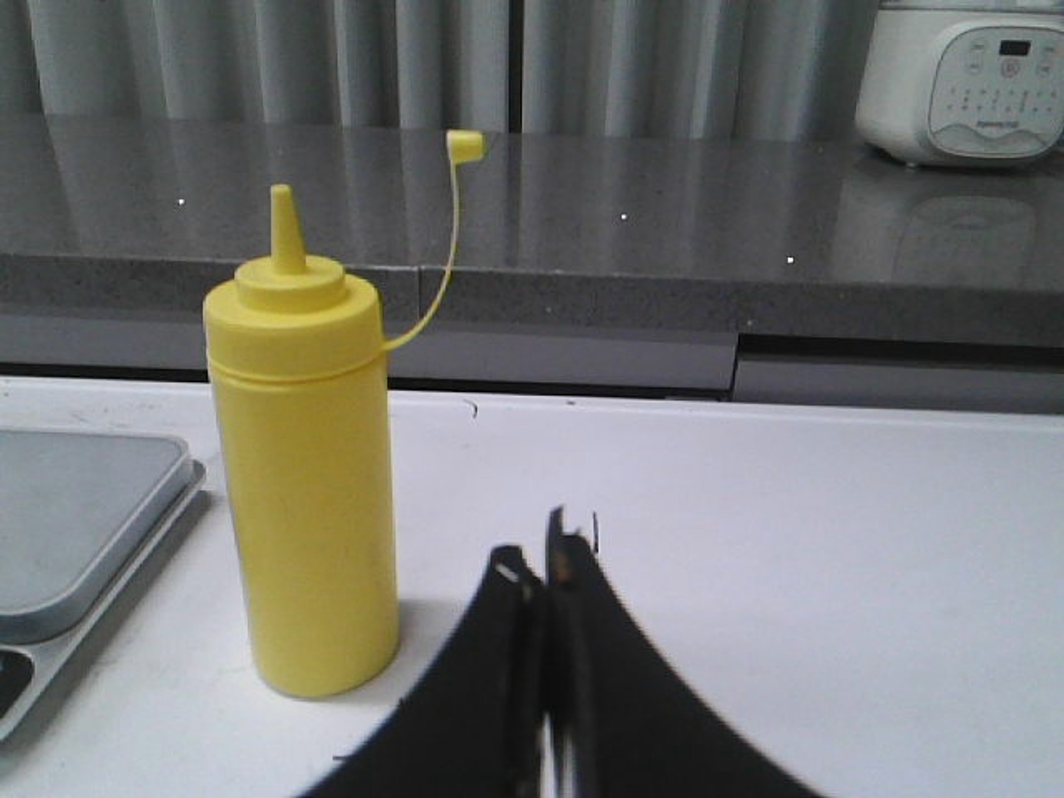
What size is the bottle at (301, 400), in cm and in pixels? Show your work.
True span ~ 20.3 cm
Edges: (274, 186), (340, 691)
Apparent span = sqrt((340 - 274)**2 + (691 - 186)**2) = 509 px
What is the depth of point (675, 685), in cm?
7.7
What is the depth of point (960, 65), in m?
0.85
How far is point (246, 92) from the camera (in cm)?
116.7
